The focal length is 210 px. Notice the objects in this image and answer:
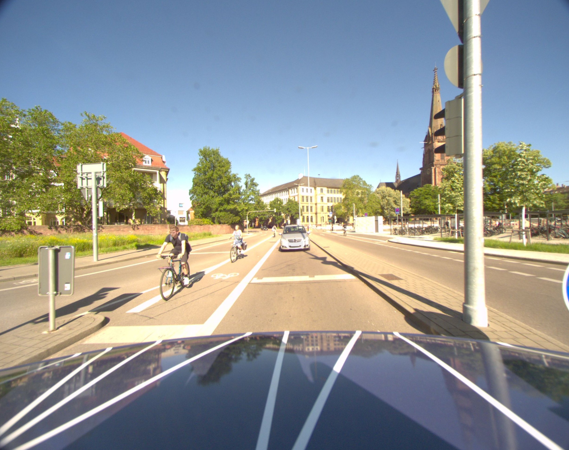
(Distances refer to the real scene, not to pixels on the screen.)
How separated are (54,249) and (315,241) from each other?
17.6 m

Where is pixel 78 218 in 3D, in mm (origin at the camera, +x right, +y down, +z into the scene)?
(-39775, -1144, 41550)

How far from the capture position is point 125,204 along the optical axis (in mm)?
36820

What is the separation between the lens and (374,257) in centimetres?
997

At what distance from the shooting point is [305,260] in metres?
9.89

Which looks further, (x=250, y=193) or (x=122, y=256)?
(x=250, y=193)

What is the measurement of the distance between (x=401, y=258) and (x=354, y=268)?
3772 mm

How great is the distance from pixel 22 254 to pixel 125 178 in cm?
2455

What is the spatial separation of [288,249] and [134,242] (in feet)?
49.4

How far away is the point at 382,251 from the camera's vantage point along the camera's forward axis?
40.8 feet

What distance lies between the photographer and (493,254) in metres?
10.1

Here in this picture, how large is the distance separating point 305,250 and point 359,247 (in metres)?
3.66

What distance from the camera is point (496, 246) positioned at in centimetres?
1209

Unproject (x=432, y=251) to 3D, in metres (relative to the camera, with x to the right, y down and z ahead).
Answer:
(8.50, 1.52, 12.09)

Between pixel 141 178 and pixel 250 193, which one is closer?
pixel 141 178

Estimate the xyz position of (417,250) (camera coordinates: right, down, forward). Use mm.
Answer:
(7927, 1538, 12563)

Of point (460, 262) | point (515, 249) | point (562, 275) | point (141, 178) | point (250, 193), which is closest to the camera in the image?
point (562, 275)

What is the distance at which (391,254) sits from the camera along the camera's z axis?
10993mm

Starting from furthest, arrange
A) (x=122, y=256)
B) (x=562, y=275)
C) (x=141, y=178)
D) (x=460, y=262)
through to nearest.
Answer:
1. (x=141, y=178)
2. (x=122, y=256)
3. (x=460, y=262)
4. (x=562, y=275)

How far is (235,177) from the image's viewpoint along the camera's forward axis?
2251 inches

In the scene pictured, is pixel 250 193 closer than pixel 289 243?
No

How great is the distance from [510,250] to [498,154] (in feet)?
204

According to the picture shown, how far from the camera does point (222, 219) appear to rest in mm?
49807
